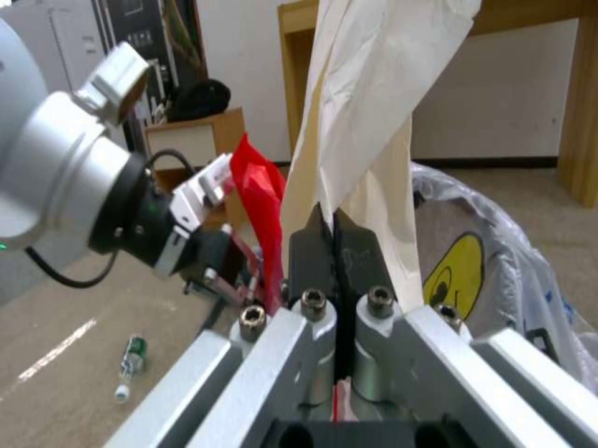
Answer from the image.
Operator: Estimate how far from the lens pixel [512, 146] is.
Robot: It's 5.7 ft away.
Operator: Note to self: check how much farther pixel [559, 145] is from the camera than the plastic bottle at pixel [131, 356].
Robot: Depth difference is 2.8 ft.
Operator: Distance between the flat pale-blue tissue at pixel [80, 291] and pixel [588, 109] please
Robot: I can't answer that: there isn't a flat pale-blue tissue in the photo.
